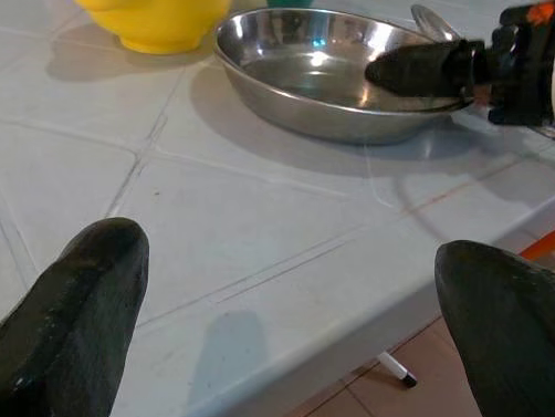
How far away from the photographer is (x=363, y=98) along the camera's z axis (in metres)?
0.302

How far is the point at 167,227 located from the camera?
0.187 metres

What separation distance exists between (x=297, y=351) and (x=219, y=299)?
0.034 m

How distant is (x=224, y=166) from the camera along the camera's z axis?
0.745ft

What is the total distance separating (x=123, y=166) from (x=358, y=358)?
0.455ft

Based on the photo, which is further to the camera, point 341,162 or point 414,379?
point 414,379

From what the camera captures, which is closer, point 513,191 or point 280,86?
point 513,191

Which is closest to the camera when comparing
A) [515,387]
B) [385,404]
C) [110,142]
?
[515,387]

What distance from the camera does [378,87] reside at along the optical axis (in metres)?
0.304

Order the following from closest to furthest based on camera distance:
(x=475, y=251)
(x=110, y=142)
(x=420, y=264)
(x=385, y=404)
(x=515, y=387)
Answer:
(x=515, y=387) < (x=475, y=251) < (x=420, y=264) < (x=110, y=142) < (x=385, y=404)

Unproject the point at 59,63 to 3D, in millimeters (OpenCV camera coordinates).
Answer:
(-147, -98, 300)

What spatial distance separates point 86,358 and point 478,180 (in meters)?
0.225

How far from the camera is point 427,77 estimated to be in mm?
268

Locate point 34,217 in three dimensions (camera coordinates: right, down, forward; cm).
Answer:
(-9.9, 0.4, 18.1)

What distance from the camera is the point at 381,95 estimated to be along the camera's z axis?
0.991 feet

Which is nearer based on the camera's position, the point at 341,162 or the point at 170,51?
the point at 341,162

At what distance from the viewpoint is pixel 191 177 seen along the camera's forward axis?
0.216 metres

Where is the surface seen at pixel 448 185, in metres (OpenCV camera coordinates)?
(0.088, -0.012, 0.237)

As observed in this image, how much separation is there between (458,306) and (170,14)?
25.9cm

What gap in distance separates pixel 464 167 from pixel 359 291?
11.9cm

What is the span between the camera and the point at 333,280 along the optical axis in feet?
0.578

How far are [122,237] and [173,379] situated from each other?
0.066 meters

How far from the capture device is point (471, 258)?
91 mm
